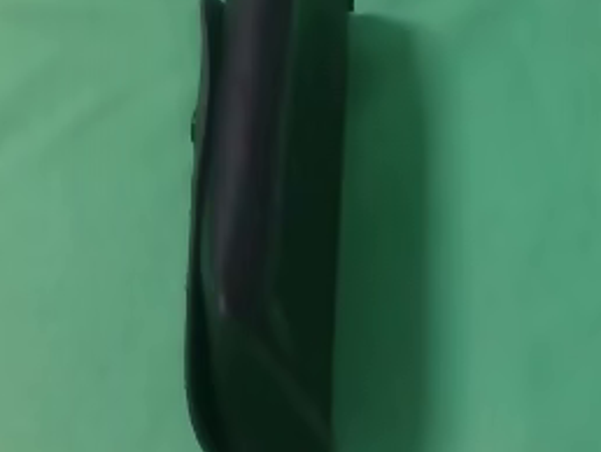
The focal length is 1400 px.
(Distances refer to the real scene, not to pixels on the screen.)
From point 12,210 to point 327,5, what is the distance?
12.0cm

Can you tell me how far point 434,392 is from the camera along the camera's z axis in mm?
399

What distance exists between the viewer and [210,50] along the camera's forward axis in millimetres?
429

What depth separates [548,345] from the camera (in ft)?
1.321

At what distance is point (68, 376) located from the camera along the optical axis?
0.420m

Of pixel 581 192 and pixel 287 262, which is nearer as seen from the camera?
pixel 287 262

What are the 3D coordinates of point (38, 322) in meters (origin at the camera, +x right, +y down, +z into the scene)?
(-0.077, 0.028, 0.434)

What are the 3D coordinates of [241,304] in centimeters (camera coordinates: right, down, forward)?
(-1.5, 1.9, 35.6)

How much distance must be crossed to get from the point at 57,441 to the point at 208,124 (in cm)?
9.7

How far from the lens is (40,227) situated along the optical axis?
458mm

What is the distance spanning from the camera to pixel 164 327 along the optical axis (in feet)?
1.398

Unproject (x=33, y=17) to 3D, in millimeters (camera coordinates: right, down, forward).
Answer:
(-96, -76, 524)

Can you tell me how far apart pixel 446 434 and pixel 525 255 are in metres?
0.066

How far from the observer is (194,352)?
382mm

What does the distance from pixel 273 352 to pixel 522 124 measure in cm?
14.1

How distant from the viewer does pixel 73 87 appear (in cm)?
49.8

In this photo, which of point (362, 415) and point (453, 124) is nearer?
point (362, 415)

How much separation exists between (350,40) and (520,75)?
6.3cm

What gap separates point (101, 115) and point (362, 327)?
0.130 m

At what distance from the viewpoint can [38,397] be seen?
41.6 centimetres

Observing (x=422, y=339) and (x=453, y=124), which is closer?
(x=422, y=339)
